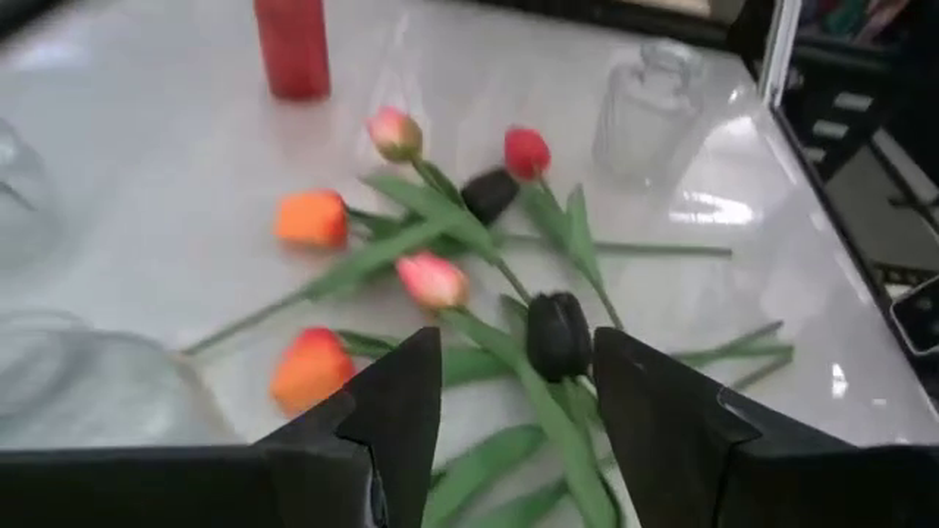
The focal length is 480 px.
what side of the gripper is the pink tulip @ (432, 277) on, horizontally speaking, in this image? left
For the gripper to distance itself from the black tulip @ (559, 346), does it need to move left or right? left
